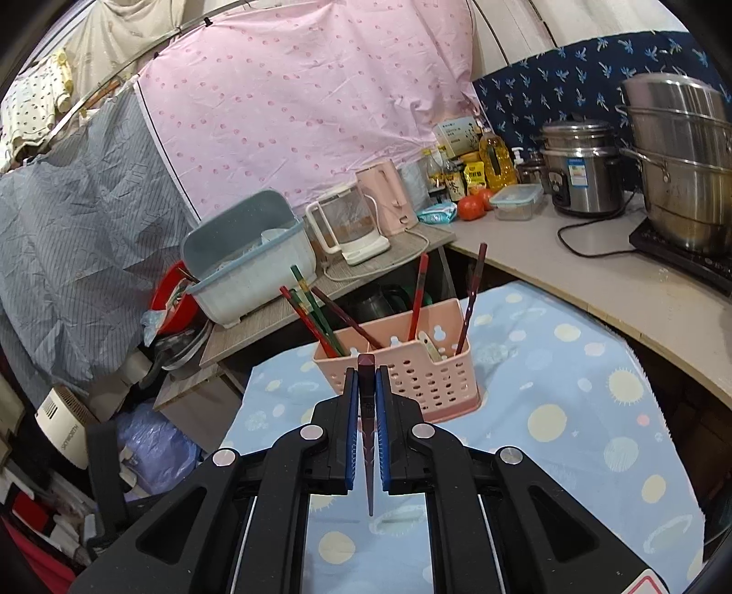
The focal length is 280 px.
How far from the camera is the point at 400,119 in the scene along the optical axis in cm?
96.3

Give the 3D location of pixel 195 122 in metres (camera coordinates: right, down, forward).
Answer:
(-0.621, -0.666, 0.713)

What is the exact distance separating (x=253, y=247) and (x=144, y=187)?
0.530m

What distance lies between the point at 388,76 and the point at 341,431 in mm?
1264

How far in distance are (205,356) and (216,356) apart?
5.7cm

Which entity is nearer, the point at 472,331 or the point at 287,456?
the point at 287,456

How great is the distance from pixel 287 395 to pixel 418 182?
96.4 cm

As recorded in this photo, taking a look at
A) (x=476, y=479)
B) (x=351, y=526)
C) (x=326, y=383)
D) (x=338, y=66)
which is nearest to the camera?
(x=476, y=479)

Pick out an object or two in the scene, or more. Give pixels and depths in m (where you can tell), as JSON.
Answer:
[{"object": "kettle", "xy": [352, 229], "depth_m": 0.845}, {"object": "rice cooker", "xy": [581, 169], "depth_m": 0.500}, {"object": "counter", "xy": [595, 274], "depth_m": 0.411}, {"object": "dark red chopstick", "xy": [368, 439]}]

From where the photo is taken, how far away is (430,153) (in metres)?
1.050

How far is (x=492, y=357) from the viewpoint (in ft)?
1.384

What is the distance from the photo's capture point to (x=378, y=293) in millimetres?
919

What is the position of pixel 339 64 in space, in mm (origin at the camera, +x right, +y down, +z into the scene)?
(-111, -939, 791)

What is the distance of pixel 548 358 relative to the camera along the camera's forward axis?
36.5cm

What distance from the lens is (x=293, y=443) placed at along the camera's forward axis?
72mm

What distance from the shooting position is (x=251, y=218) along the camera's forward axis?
880 millimetres

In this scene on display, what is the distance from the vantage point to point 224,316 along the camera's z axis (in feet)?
2.581

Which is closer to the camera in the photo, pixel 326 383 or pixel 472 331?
pixel 472 331
